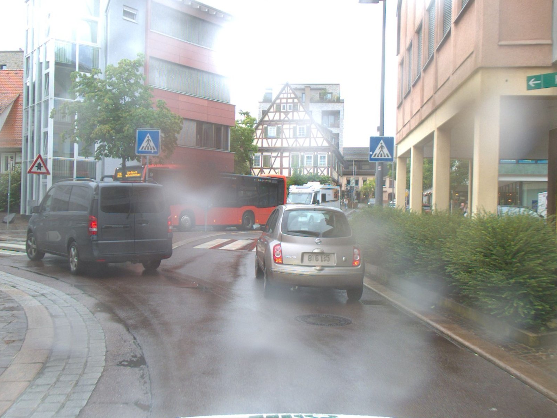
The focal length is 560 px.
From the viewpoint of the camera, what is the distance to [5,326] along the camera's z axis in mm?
5328

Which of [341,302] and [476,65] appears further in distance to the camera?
[476,65]

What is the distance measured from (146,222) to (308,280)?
13.4 feet

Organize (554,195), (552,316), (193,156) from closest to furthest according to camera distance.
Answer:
(552,316)
(554,195)
(193,156)

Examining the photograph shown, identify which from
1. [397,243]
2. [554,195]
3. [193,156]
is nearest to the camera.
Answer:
[397,243]

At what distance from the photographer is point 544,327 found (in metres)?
6.28

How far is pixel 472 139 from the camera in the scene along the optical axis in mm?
15783

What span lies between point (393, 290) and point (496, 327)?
337 cm

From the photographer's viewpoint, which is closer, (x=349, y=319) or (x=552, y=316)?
(x=552, y=316)

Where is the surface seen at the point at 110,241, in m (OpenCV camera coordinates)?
(-3.25, 0.60, 10.79)

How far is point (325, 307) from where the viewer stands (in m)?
8.60

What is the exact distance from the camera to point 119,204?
11.0m

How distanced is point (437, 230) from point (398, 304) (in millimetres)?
1327

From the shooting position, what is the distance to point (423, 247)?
8942 mm

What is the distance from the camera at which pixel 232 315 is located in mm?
7827

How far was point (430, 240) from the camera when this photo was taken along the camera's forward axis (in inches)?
338

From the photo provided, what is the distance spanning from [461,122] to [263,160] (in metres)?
48.7

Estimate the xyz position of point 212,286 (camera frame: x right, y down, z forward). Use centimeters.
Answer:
(-123, 138, 1051)

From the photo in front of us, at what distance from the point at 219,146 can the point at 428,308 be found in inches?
1298

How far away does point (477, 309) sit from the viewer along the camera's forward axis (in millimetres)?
7452

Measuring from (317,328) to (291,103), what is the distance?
5266cm

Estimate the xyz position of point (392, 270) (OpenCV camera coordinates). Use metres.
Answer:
(2.27, 1.17, 11.27)

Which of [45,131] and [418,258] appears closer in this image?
[418,258]
